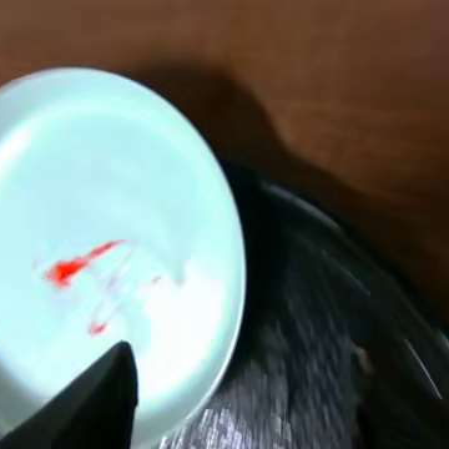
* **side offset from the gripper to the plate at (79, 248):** 80 millimeters to the left
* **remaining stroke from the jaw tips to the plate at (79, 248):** 118 millimeters
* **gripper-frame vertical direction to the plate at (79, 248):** down
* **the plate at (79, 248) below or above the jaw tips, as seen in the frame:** above
